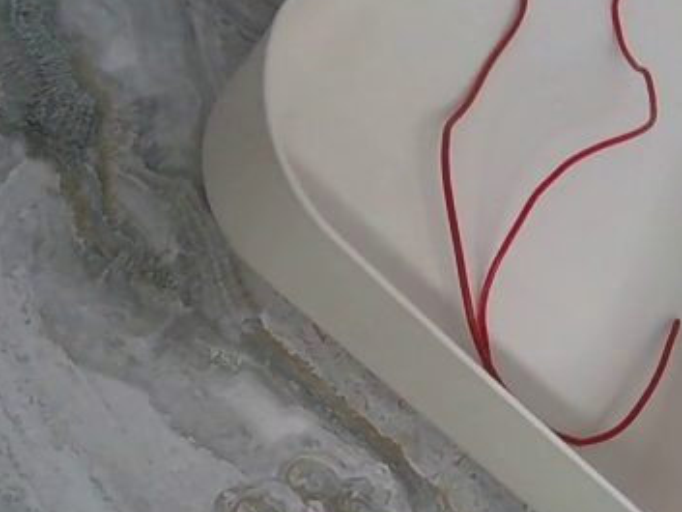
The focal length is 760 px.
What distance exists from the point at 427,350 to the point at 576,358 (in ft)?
0.46

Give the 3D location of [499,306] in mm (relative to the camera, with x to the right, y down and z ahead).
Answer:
(67, 22, 326)

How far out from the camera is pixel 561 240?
35.2 centimetres

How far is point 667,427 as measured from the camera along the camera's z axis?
1.120 ft

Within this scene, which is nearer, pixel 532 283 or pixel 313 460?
pixel 313 460

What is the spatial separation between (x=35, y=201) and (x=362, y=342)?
0.383 ft

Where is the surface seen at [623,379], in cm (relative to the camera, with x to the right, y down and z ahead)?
(13.0, 5.7, 35.2)

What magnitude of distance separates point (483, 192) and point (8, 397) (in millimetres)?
209

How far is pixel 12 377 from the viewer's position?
22.7cm

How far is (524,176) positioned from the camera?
0.35 meters

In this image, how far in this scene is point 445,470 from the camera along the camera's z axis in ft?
0.99

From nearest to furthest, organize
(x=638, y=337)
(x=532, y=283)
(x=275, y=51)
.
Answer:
(x=275, y=51)
(x=532, y=283)
(x=638, y=337)

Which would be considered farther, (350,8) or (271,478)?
(350,8)

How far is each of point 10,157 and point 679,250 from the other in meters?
0.32

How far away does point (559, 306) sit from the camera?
34.3 cm

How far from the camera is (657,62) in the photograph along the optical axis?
416 mm

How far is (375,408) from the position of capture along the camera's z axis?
0.951ft

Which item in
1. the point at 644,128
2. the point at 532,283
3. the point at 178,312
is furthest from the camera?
the point at 644,128

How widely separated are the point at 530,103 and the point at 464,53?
0.135 ft

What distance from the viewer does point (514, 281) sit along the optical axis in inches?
13.12

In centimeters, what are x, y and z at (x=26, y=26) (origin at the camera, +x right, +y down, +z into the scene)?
(-10.5, -7.7, 25.1)

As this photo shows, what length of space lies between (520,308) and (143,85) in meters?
0.18

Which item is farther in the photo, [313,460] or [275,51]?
[313,460]
